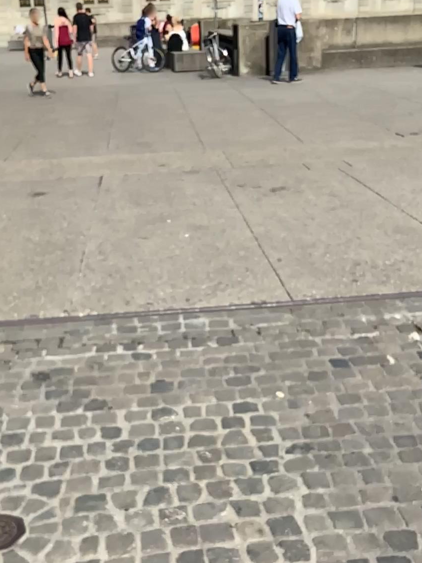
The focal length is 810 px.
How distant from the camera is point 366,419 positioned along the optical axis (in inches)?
112

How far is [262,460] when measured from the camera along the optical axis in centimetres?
262

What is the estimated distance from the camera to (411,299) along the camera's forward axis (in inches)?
156

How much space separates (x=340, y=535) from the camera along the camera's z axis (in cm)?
224

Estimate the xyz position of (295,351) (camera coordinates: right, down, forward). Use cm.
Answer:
(36, 30, 341)

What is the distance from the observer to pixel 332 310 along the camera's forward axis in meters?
3.87

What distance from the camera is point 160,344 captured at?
3.52m

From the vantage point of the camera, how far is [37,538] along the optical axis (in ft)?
7.48

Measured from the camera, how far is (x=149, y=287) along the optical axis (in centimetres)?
433

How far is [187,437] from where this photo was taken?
277 cm

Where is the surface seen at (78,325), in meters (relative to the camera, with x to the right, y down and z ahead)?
(-0.62, 0.21, 3.77)

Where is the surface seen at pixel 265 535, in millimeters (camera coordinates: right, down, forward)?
(156, 721, 2249)
